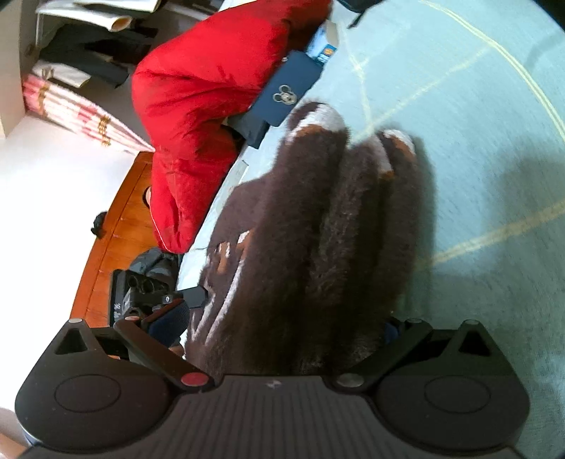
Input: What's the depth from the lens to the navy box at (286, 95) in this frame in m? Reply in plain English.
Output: About 0.486m from the camera.
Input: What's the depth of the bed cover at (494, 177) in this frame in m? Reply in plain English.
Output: About 0.106m from the camera.
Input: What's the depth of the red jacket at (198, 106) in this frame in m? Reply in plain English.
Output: About 0.654m from the camera.
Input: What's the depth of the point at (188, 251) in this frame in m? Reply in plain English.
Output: About 1.143m from the camera.
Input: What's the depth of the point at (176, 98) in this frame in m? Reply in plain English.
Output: About 0.644m from the camera.
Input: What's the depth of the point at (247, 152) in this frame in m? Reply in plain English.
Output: About 0.792m from the camera.
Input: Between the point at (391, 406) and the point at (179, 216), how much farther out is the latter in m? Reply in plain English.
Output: My estimate is 0.996m.
